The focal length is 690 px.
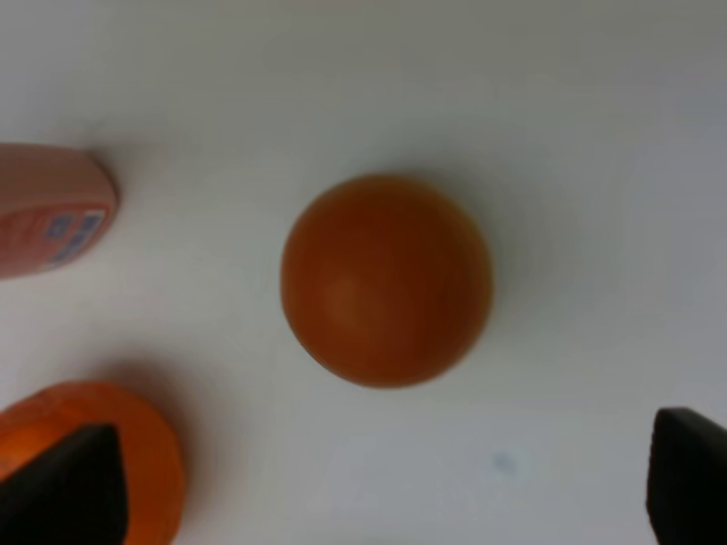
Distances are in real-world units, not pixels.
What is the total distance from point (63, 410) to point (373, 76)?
0.158 m

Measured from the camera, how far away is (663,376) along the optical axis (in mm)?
242

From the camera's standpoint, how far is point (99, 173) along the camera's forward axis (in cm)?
26.5

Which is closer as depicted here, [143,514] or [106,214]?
[143,514]

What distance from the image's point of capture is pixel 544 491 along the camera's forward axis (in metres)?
0.251

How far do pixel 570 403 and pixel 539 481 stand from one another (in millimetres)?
31

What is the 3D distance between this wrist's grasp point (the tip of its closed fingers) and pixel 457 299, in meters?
0.096

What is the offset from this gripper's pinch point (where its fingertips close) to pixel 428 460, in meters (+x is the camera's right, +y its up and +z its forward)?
(0.021, -0.039, 0.137)

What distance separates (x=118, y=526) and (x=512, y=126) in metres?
0.184

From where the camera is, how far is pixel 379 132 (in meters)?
0.253

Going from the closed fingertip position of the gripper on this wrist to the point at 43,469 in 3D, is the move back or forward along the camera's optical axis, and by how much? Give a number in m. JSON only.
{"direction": "back", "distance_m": 0.021}

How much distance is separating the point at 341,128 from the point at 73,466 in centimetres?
17.7

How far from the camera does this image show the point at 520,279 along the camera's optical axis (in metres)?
0.248

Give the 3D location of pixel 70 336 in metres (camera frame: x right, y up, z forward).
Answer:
(-0.118, -0.025, 0.279)

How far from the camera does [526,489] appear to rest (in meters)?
0.252

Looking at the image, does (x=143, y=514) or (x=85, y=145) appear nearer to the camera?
(x=143, y=514)

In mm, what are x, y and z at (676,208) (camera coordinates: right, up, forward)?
(106, 23, 238)

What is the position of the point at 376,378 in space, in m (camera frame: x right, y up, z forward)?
(0.003, -0.032, 0.213)

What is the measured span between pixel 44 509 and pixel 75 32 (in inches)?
8.95

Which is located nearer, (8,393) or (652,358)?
(652,358)

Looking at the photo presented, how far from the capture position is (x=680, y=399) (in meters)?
0.241

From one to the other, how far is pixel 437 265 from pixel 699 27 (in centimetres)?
12.3

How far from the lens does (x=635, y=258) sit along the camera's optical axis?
24.1cm

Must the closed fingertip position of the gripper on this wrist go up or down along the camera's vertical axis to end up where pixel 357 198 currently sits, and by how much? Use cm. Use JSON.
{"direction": "up", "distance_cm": 5.4}

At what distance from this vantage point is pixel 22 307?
28.2 cm
